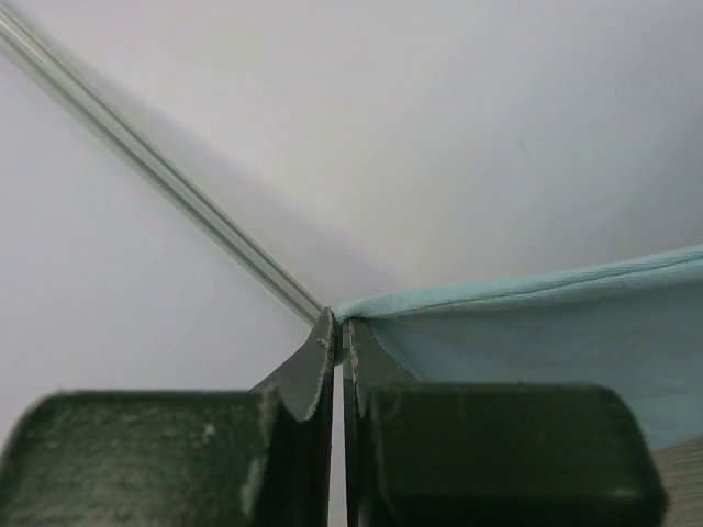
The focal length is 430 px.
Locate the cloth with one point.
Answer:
[549, 324]

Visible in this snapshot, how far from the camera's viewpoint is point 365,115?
519mm

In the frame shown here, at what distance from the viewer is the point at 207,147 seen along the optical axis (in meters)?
0.555

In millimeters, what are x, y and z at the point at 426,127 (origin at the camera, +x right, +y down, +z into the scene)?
(90, -168, 525)

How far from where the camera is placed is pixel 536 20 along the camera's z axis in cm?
44.7

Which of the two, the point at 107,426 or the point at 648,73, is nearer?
the point at 107,426

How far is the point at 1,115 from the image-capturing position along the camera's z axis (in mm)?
473

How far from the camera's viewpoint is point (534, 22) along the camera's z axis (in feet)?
1.470

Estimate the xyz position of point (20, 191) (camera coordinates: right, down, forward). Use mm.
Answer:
(-379, -85, 486)

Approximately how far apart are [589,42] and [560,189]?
6.97 inches

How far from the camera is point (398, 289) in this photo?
0.692 meters

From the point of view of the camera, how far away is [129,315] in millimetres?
552

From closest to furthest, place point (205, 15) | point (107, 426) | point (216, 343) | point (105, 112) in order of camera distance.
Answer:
point (107, 426)
point (205, 15)
point (105, 112)
point (216, 343)

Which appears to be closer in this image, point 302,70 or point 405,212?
point 302,70

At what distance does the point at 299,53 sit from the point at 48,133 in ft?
1.002

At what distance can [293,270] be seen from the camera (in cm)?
67.8

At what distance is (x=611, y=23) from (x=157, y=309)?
62.6 cm

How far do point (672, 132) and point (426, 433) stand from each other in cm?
63.1
